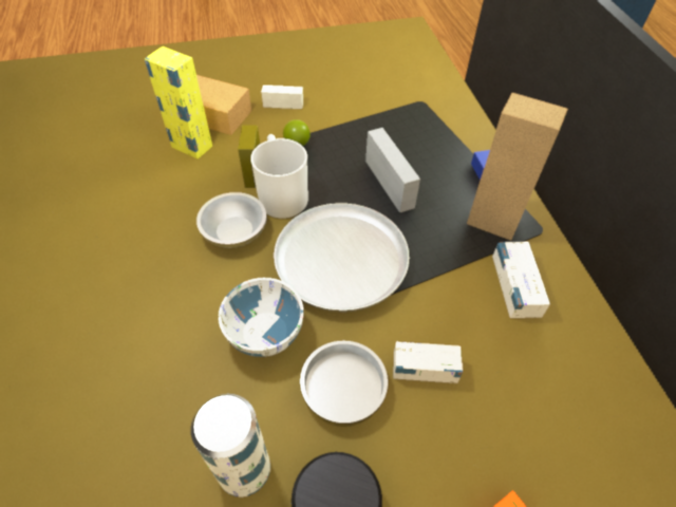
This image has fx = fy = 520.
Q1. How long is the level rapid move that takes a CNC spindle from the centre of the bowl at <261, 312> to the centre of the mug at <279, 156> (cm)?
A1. 21.7

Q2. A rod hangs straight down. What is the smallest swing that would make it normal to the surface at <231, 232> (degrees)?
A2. 0

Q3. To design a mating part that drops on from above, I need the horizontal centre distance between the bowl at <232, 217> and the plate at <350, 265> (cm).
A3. 15.7

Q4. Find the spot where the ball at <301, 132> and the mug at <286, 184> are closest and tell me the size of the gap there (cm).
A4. 4.0

